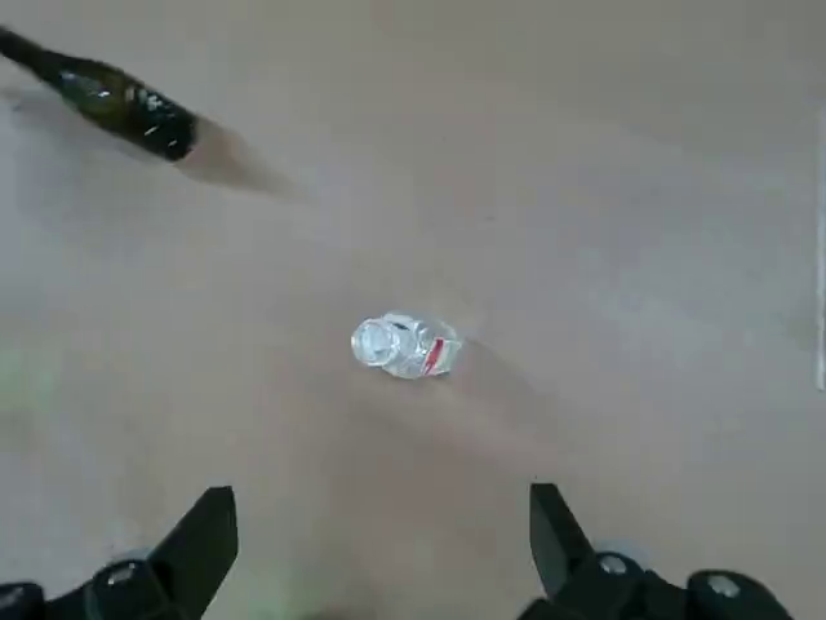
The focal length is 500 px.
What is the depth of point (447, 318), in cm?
61.5
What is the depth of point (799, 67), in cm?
51.3
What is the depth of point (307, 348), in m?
0.675
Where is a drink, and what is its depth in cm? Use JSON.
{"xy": [112, 100], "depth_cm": 66.1}
